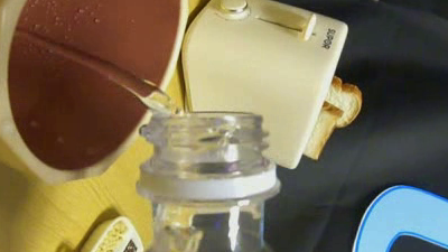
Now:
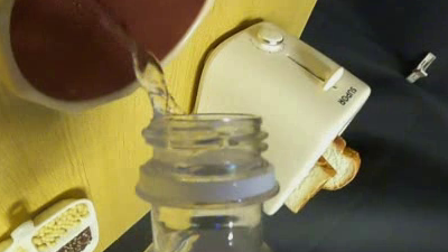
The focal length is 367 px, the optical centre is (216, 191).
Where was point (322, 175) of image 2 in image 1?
[329, 117]
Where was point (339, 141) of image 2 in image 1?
[336, 81]
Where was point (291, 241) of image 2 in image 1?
[320, 183]
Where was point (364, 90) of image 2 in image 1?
[341, 27]
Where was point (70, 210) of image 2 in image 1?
[109, 232]
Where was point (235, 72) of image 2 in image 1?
[215, 49]
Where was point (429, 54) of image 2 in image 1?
out of view
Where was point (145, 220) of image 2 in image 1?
hidden
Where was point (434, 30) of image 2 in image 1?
out of view
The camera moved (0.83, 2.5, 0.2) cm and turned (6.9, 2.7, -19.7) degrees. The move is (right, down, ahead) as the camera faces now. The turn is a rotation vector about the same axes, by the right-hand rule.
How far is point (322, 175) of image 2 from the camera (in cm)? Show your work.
In image 1: (329, 117)
Lens distortion: too large to triangulate
Depth ~ 40.0 cm
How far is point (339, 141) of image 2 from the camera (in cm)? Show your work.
In image 1: (336, 81)
Lens distortion: too large to triangulate
Depth ~ 43.4 cm
